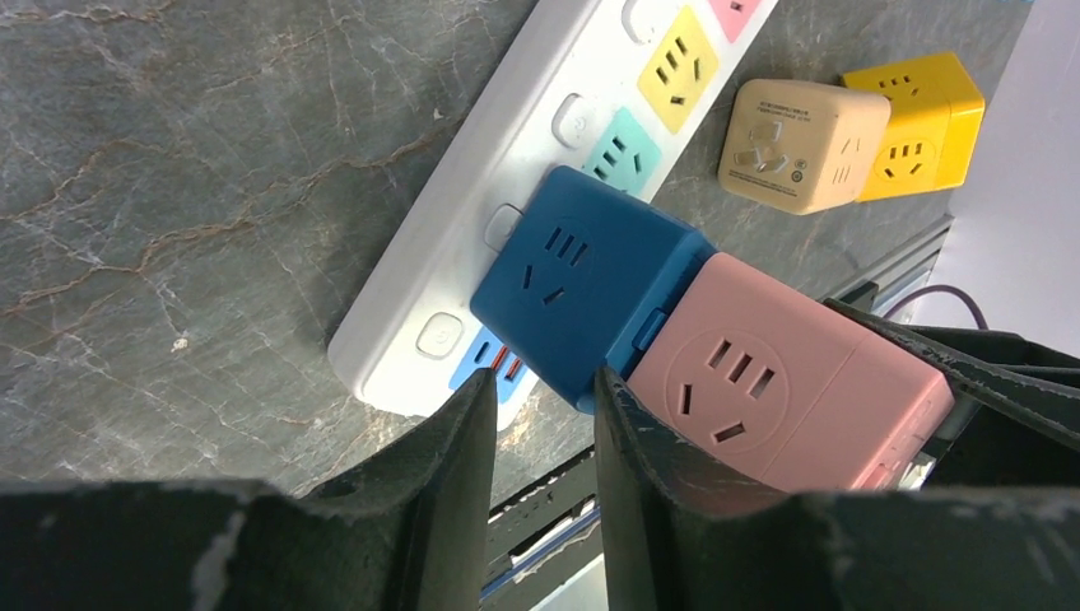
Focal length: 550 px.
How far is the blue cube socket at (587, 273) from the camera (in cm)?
15.8
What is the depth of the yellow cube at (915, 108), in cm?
32.1
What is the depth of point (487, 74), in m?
0.187
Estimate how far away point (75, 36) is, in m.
0.120
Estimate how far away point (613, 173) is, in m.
0.203
